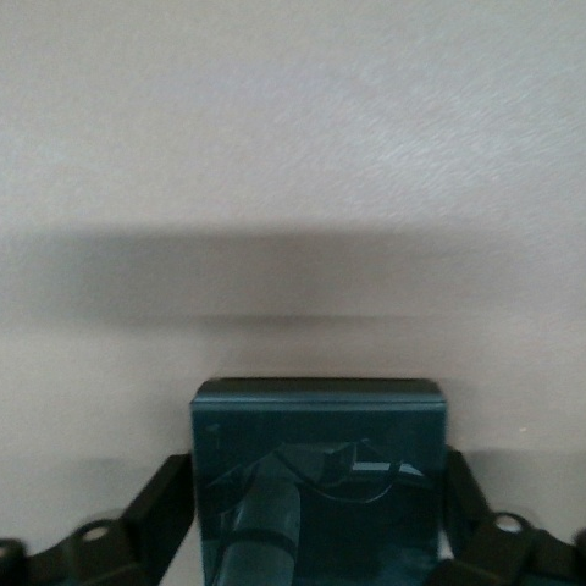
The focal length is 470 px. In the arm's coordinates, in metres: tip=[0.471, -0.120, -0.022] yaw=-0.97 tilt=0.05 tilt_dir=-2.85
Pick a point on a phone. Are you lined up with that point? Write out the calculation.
Phone: at (318, 476)
Spot straight below the gripper: (315, 466)
Gap right in the image ≈ 0.003 m
Gap up in the image ≈ 0.014 m (as if seen from straight overhead; perspective puts the point's pixel below the landing spot)
Image right, in the arm's axes = (cos(yaw), sin(yaw)) = (cos(-0.97), sin(-0.97)) = (0.565, -0.825)
Image up, in the arm's axes = (-sin(yaw), cos(yaw)) = (0.825, 0.565)
Move = gap right × image right + gap up × image up = 0.003 × (0.565, -0.825) + 0.014 × (0.825, 0.565) = (0.013, 0.005) m
New position = tip + move = (0.471, -0.120) + (0.013, 0.005) = (0.484, -0.115) m
Length of the move = √(0.013² + 0.005²) = 0.014 m
Lined up (within 0.02 m)? 0.014 < 0.02, so yes
